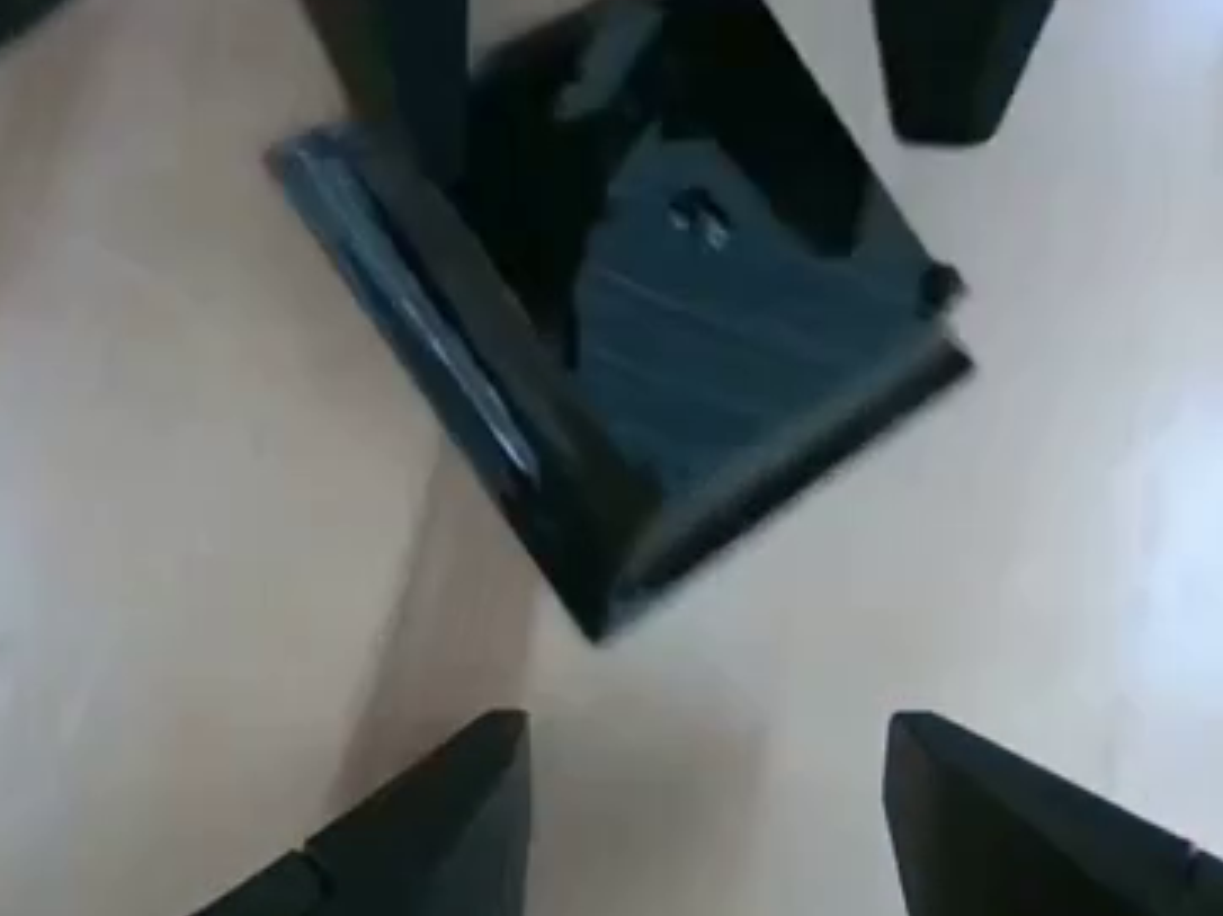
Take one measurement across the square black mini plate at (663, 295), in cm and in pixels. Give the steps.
Physical span ≈ 5.6 cm
Edges: (501, 50), (796, 487)
Apparent span = √((796 - 501)² + (487 - 50)²) = 527 px
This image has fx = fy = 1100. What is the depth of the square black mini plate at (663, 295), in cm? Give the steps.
Depth = focal length · physical span / apparent span = 1100 · 5.6 / 527 = 11.7 cm
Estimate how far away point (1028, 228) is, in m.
0.14
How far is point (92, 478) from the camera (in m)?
0.10
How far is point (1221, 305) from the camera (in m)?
0.15
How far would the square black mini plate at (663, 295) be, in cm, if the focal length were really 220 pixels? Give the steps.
Depth = focal length · physical span / apparent span = 220 · 5.6 / 527 = 2.3 cm
